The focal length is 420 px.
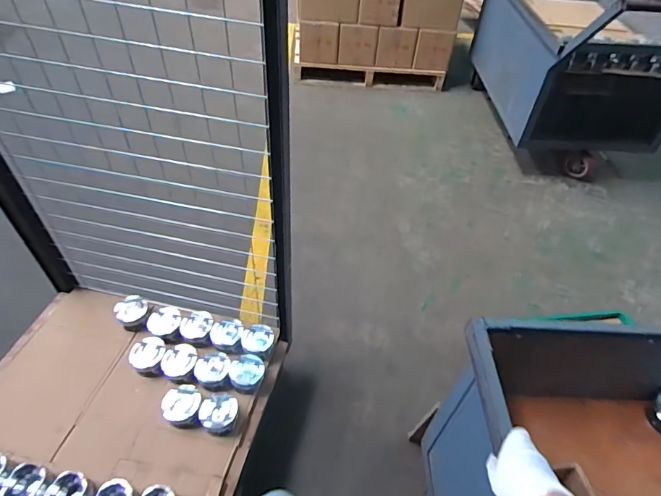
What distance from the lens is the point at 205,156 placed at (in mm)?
872

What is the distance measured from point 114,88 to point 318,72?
205.1 cm

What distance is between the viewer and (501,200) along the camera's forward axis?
6.332 feet

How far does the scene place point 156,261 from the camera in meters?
1.435

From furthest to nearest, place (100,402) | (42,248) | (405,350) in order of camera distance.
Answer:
1. (405,350)
2. (42,248)
3. (100,402)

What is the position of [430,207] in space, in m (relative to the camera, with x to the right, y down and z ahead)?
(0.451, -0.180, 1.869)

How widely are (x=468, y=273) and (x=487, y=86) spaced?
1257 millimetres

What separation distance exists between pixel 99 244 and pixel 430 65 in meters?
2.132

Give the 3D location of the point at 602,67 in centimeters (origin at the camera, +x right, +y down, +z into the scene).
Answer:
(114.2, -75.4, 172.1)

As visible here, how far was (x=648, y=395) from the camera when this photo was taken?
2.544ft

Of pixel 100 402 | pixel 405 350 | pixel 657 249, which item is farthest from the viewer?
pixel 657 249

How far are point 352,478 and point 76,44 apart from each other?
3.729 ft

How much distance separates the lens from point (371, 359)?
4.523 ft

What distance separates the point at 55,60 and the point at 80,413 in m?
0.772

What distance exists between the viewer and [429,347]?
4.787 ft

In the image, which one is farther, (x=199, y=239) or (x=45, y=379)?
(x=199, y=239)

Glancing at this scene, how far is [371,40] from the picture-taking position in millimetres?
2517

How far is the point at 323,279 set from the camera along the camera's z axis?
1582 millimetres

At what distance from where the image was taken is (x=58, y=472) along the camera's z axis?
0.907 m

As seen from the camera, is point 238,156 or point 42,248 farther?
point 42,248

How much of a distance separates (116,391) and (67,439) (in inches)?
5.24

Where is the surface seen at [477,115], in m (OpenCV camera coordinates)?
(0.867, -0.776, 2.447)

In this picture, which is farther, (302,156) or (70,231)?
(302,156)
